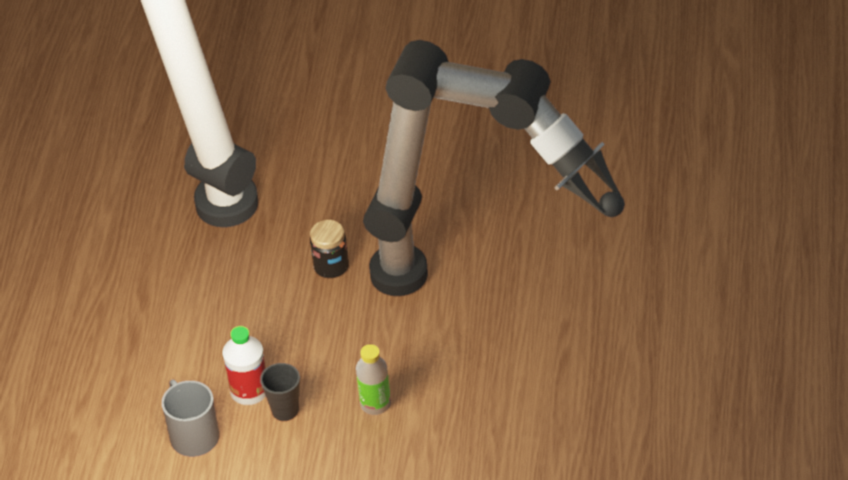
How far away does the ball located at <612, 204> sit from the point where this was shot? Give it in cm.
388 cm
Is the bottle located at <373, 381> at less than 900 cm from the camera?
yes
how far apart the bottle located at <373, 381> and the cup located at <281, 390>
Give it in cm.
18 cm
